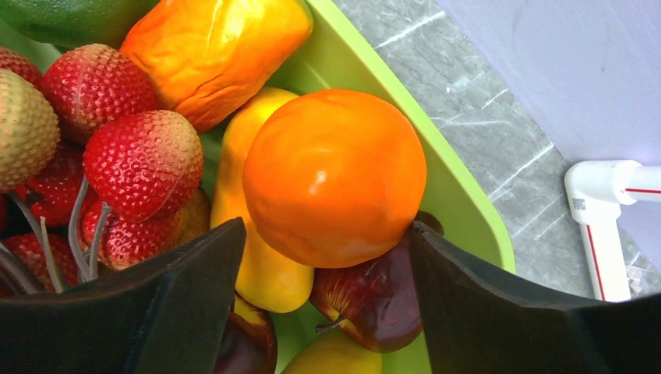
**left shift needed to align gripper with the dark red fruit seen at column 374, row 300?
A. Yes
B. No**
B. No

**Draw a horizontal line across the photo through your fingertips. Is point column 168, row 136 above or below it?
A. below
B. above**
B. above

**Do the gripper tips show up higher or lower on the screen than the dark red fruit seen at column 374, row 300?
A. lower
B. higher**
B. higher

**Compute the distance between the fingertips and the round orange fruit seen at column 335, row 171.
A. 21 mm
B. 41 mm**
B. 41 mm

